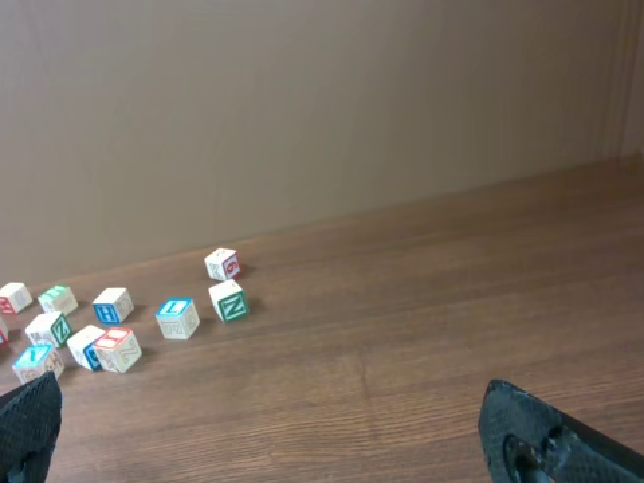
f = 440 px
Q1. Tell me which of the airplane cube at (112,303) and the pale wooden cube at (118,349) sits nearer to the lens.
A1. the pale wooden cube

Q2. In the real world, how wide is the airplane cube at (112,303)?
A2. 4.3 cm

